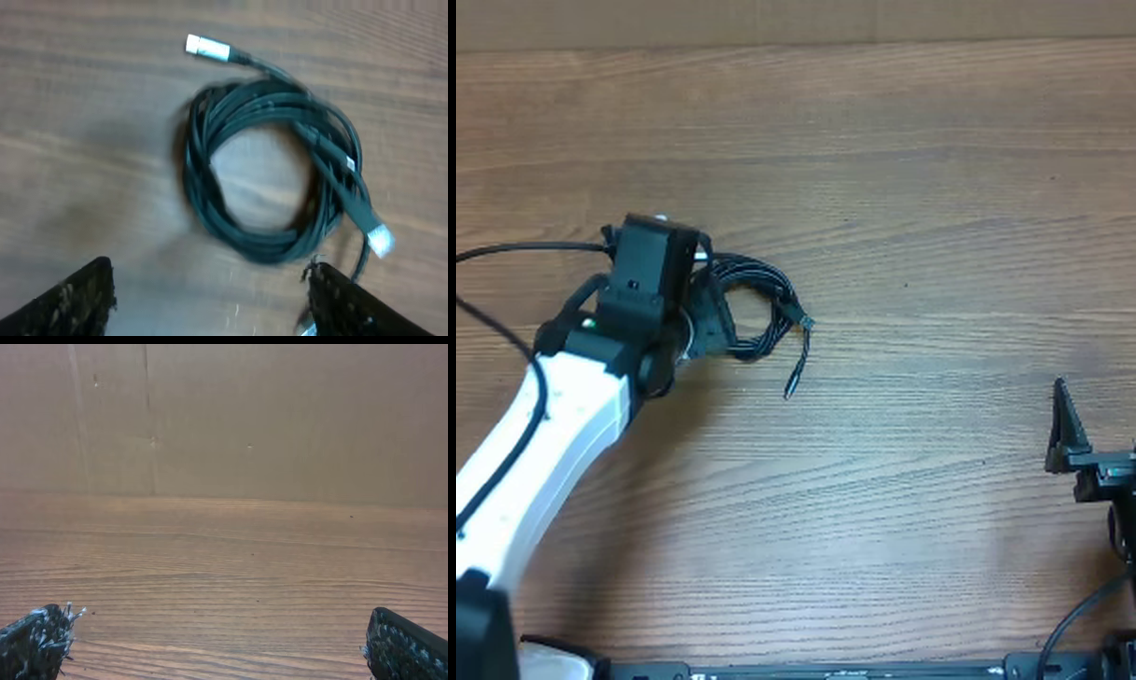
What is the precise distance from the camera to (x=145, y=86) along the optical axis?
0.190 m

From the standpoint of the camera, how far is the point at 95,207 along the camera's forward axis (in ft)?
0.591

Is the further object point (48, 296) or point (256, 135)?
point (256, 135)

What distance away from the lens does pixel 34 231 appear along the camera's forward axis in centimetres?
17.2

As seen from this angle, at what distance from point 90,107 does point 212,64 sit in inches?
3.24

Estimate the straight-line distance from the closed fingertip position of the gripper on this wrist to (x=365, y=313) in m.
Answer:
0.045

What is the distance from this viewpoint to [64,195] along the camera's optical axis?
0.177 meters

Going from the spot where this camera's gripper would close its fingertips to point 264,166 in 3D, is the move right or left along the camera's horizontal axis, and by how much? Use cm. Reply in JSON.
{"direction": "right", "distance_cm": 3.1}

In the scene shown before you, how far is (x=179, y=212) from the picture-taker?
0.192 meters

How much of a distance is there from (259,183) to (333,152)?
0.168 ft

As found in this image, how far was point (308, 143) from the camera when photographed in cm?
19.1

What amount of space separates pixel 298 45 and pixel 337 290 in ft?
0.602

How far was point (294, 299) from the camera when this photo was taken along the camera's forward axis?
20.8 cm

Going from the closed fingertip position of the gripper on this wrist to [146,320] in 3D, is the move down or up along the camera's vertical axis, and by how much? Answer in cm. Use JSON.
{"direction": "down", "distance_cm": 6.0}

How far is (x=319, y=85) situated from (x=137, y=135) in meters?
0.132

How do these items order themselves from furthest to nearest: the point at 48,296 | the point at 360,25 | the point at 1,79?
the point at 360,25
the point at 1,79
the point at 48,296

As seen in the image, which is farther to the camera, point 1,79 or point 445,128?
point 445,128

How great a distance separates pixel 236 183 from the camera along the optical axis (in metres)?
0.201

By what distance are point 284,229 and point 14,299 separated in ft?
0.553

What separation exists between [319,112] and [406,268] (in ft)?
0.464

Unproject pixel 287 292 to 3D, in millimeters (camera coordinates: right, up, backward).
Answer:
(43, -85, -207)

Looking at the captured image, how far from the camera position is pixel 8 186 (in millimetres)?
170

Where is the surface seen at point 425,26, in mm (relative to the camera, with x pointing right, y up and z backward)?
(160, 113, -243)

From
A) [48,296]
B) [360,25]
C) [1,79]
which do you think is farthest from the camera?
[360,25]

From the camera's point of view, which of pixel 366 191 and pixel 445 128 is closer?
pixel 366 191

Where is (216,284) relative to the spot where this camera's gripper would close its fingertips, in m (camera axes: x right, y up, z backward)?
(-0.001, -0.041, -0.100)

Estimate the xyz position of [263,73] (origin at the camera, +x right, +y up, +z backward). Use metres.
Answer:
(0.027, 0.065, -0.209)
